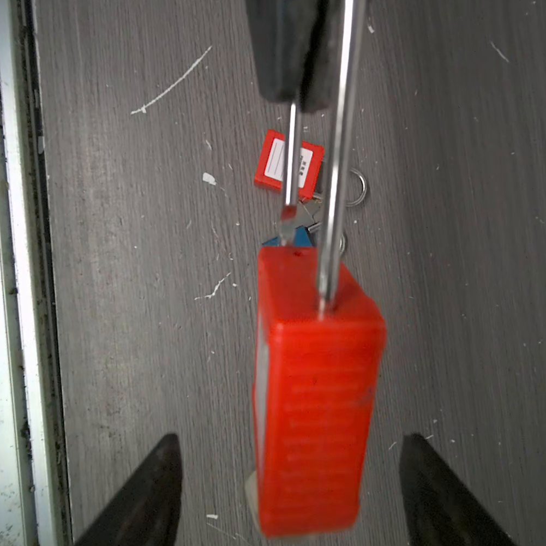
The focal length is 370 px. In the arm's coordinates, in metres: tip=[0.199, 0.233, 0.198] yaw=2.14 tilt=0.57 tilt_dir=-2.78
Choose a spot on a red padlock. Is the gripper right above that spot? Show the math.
Red padlock: at (316, 393)
Going straight down, the gripper lands at: (291, 451)
Error right in the picture ≈ 0.000 m
Error up in the picture ≈ 0.022 m
Picture right, in the arm's axes = (cos(yaw), sin(yaw)) = (cos(2.14), sin(2.14)) = (-0.539, 0.842)
Picture up, in the arm's axes = (-sin(yaw), cos(yaw)) = (-0.842, -0.539)
Move = error right × picture right + error up × picture up = 0.000 × (-0.539, 0.842) + 0.022 × (-0.842, -0.539) = (-0.019, -0.012) m
New position = tip + move = (0.199, 0.233) + (-0.019, -0.012) = (0.180, 0.221) m
Length of the move = √((-0.019)² + (-0.012)²) = 0.022 m
Lined up (within 0.02 m)? 0.022 ≥ 0.02, so no
